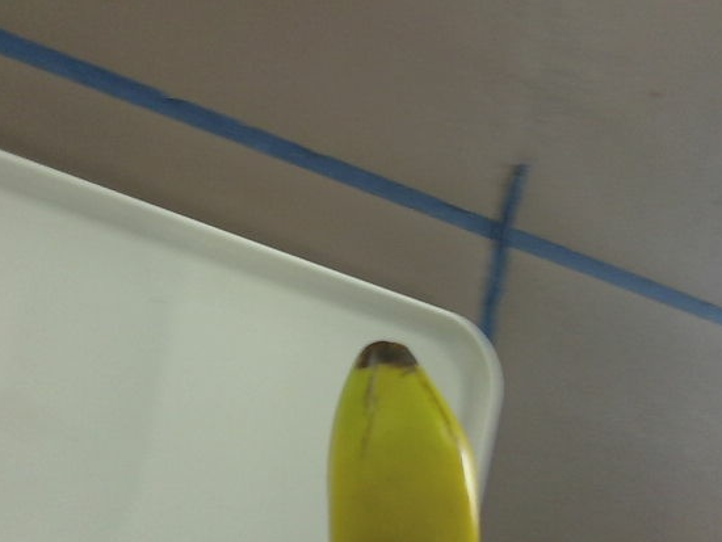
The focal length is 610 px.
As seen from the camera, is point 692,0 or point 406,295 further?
point 692,0

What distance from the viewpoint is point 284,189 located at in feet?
0.893

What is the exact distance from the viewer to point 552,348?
314 millimetres

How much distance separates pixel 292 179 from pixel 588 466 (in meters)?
0.210

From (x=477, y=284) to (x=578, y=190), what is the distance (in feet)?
0.260

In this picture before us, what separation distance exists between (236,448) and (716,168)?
0.311 m

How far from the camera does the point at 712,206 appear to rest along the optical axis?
14.06 inches

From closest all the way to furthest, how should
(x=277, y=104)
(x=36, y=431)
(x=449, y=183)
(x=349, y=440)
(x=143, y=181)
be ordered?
(x=349, y=440)
(x=36, y=431)
(x=143, y=181)
(x=277, y=104)
(x=449, y=183)

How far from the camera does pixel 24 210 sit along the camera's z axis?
9.23 inches

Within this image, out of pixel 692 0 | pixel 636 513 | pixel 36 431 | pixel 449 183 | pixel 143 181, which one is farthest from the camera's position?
pixel 692 0

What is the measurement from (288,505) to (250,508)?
1.6 cm

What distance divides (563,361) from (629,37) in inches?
7.29

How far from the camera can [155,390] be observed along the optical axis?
24.6 cm

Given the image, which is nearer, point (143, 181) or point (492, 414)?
point (143, 181)

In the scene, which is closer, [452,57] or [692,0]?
[452,57]

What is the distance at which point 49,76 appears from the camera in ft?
0.798

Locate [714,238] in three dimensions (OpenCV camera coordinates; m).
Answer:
(0.204, -0.019, 0.356)

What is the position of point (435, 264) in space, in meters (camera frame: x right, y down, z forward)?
(0.036, -0.003, 0.295)

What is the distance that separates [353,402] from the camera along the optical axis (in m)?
0.132

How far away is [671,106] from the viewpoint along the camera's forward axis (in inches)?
13.86

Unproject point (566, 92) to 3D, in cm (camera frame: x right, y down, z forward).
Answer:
(10.9, -9.5, 32.8)

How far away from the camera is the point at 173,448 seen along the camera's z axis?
0.246 meters

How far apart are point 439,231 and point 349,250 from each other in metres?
0.047
